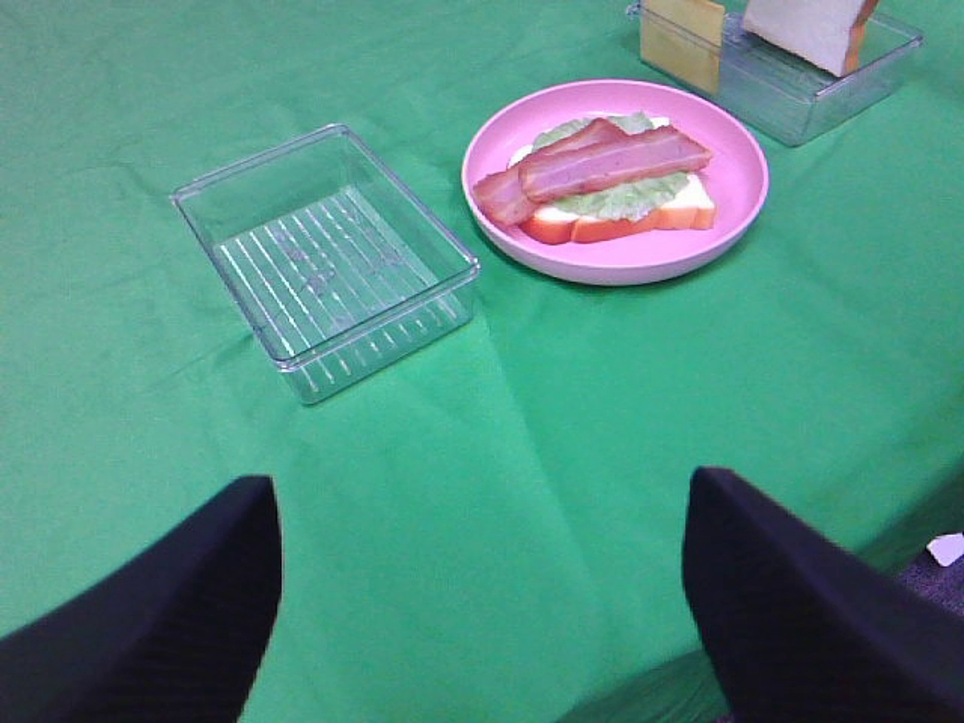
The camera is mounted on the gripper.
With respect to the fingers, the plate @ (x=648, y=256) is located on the right.
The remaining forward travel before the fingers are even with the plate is 38.1 cm.
